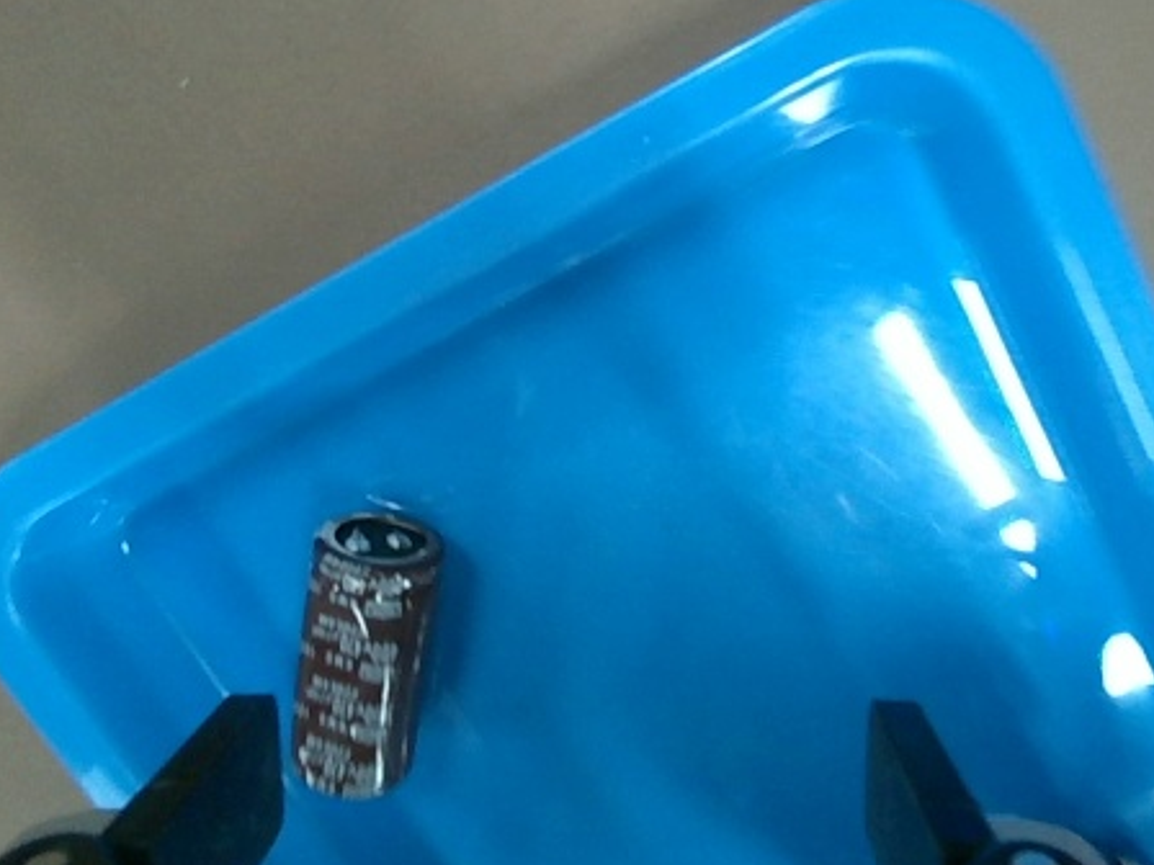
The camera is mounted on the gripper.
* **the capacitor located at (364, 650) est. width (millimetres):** 28
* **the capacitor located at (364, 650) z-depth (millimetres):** 224
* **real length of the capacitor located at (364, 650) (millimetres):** 68
